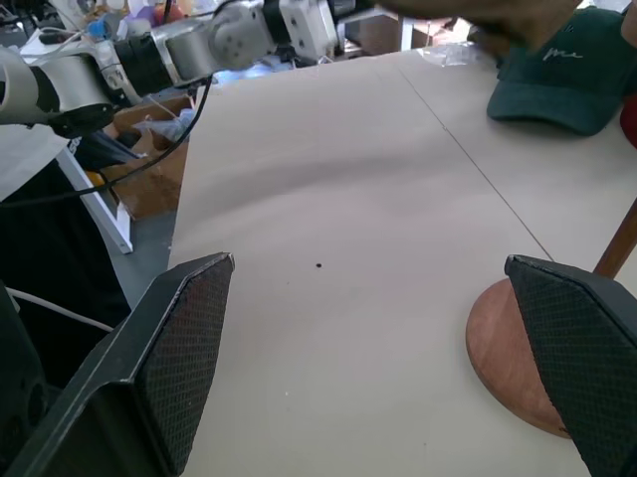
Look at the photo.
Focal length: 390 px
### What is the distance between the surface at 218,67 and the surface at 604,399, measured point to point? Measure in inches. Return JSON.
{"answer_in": 15.7}

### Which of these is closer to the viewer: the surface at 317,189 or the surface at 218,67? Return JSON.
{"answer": "surface at 218,67"}

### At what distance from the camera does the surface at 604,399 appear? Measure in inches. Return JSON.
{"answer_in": 2.6}

